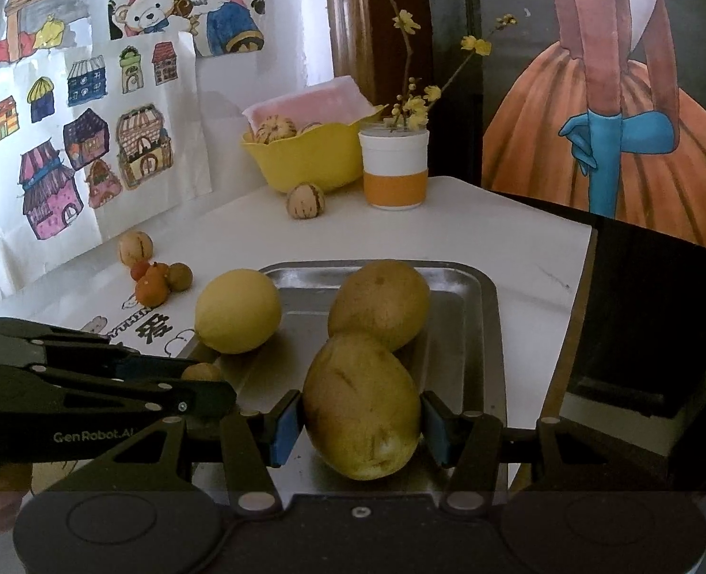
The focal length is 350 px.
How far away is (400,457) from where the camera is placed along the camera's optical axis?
0.377 feet

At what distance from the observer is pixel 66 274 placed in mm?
341

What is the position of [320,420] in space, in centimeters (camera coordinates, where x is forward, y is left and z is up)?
(12.0, 1.2, -4.7)

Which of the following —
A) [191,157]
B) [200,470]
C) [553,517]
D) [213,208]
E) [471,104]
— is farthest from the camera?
[471,104]

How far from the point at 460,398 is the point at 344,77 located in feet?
1.53

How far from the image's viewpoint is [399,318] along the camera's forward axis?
0.19m

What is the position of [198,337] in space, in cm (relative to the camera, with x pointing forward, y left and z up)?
(21.8, 10.2, -3.2)

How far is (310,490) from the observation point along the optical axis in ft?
0.47

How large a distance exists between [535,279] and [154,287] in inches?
13.26

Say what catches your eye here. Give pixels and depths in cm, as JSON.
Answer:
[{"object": "oval yellow-green fruit", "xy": [360, 404], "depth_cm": 11.7}]

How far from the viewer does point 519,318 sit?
0.23 metres

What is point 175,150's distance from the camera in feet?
1.37

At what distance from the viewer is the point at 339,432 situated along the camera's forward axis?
11.5 centimetres

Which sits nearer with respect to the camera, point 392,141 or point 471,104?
point 392,141

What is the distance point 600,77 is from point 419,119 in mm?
490

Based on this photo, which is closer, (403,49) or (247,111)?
(247,111)

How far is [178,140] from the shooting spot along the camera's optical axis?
418 mm

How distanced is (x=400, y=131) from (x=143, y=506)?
0.40m
